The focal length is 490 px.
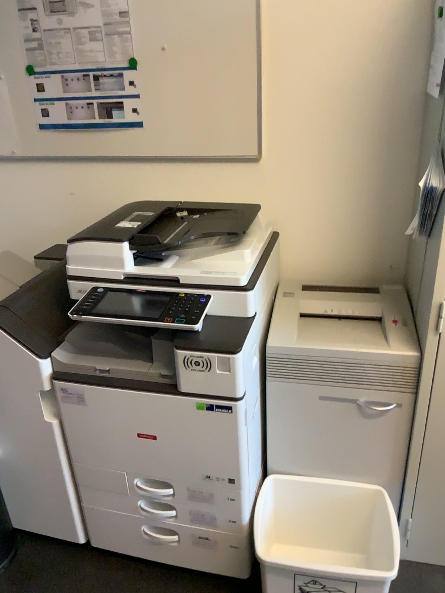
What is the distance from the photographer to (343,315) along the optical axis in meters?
1.59

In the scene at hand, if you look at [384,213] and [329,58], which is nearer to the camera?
[329,58]

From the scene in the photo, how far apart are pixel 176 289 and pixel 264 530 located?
91 centimetres

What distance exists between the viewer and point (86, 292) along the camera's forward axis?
1465 mm

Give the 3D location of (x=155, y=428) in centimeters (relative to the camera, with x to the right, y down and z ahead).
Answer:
(-19, 40, 143)

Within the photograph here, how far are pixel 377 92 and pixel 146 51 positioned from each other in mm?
769

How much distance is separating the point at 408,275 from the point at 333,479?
74 cm

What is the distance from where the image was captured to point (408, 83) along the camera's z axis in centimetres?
153

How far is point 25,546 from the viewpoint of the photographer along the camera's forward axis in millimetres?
1809

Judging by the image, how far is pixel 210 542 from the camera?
1584 mm

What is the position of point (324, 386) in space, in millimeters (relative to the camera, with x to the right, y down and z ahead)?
(313, 295, 1496)

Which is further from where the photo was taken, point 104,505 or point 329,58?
point 104,505

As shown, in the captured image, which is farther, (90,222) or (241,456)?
(90,222)

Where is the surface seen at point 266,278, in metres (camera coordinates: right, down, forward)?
(0.14, -0.04, 1.50)

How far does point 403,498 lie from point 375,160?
111 cm

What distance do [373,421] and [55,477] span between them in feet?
3.46

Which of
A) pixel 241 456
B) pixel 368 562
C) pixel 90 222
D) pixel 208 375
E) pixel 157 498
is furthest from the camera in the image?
pixel 90 222

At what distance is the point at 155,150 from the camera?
178 centimetres

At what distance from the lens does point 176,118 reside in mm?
1710

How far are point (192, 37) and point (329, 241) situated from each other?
0.83 meters

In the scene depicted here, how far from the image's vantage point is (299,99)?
5.29ft

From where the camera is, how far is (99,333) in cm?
154

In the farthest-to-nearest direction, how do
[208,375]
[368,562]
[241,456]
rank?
[368,562] > [241,456] > [208,375]
